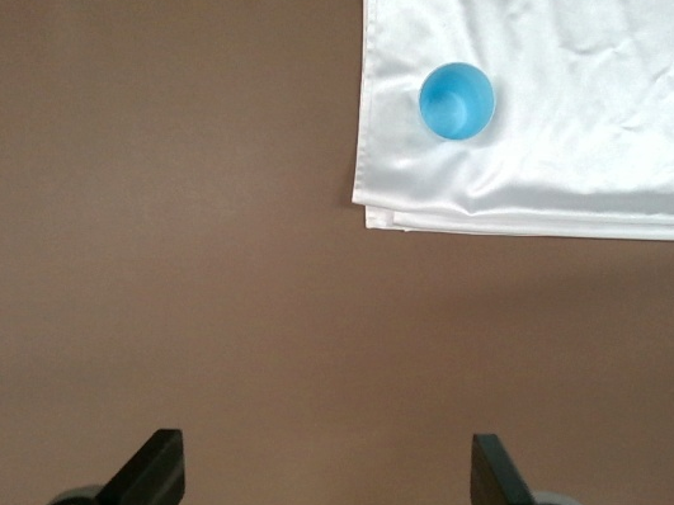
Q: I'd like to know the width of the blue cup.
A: 8.1cm
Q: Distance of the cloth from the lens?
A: 55.6cm
